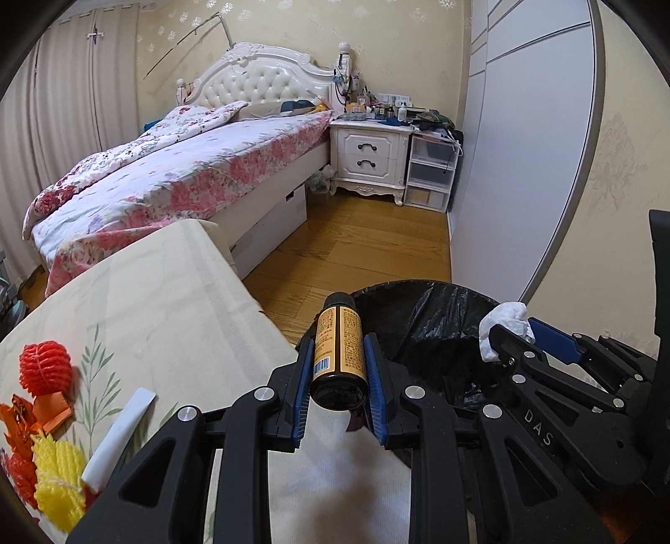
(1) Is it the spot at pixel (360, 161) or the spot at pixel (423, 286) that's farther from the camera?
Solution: the spot at pixel (360, 161)
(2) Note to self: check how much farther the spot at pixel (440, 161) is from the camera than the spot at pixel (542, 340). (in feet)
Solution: approximately 4.4 feet
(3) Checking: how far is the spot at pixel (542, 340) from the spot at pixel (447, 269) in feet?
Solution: approximately 3.9 feet
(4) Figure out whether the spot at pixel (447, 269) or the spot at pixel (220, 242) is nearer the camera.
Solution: the spot at pixel (220, 242)
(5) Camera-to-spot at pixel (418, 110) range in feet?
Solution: approximately 4.8 feet
